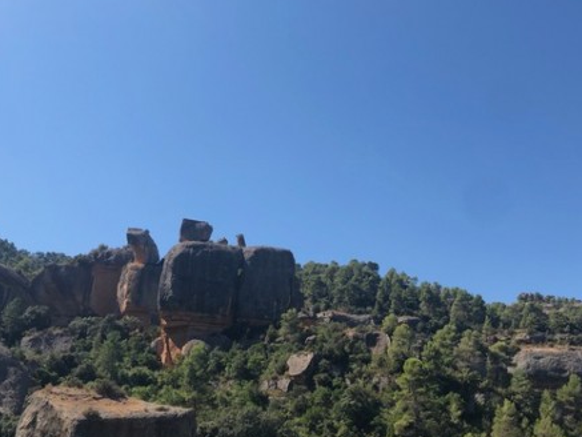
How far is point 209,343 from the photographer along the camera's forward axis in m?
67.8

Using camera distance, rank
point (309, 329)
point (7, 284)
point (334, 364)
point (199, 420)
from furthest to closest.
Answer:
point (7, 284) > point (309, 329) > point (334, 364) > point (199, 420)

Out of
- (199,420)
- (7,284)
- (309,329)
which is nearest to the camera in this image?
(199,420)

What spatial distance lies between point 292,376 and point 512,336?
114 feet

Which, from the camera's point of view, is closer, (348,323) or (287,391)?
(287,391)

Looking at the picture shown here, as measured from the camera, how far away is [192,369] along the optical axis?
5521cm

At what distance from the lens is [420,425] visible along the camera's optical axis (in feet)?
146

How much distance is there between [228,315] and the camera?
7169 centimetres

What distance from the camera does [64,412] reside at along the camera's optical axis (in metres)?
37.4

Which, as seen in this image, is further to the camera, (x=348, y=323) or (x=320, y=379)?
(x=348, y=323)

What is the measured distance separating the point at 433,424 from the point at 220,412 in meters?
15.3

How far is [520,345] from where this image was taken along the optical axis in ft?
232

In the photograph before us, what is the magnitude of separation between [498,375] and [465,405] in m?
12.2

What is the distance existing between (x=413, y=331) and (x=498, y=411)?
2708 centimetres

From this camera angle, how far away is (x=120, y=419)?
122 feet

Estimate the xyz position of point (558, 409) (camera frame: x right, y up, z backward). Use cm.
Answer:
(2232, -1596, -5174)

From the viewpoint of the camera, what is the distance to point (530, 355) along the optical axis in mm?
65086

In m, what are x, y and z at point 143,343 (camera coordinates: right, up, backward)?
(-16.30, -13.80, -71.26)

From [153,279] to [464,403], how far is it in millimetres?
44141

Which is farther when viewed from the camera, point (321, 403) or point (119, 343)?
point (119, 343)

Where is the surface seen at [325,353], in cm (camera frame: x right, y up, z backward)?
(315, -1218, -5692)

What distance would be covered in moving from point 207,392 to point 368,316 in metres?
31.5

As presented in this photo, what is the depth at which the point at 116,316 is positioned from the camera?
81.2 m
